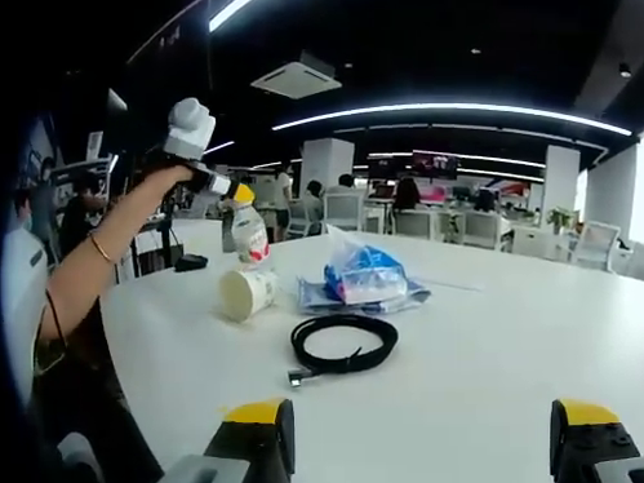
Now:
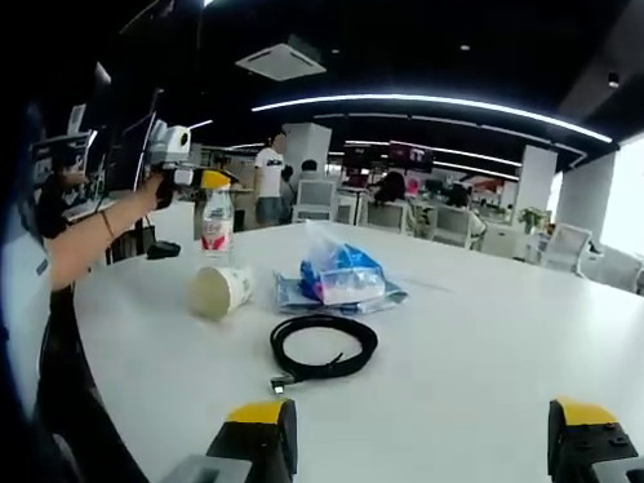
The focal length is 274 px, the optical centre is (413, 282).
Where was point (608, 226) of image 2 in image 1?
[635, 221]
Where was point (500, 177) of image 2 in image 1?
[525, 180]
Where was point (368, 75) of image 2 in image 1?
[384, 87]
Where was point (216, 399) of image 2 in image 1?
[234, 392]
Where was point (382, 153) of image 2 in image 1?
[406, 163]
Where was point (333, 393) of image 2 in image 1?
[349, 386]
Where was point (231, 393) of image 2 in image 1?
[249, 386]
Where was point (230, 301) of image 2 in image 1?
[252, 303]
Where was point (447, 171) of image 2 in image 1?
[472, 177]
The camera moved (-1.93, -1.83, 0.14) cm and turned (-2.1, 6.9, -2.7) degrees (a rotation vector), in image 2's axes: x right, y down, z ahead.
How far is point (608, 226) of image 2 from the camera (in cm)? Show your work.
Same point in image 1: (635, 221)
Lens distortion: too large to triangulate
Estimated depth: about 369.8 cm
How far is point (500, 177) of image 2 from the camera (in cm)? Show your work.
Same point in image 1: (525, 180)
Lens distortion: too large to triangulate
Estimated depth: about 561.2 cm
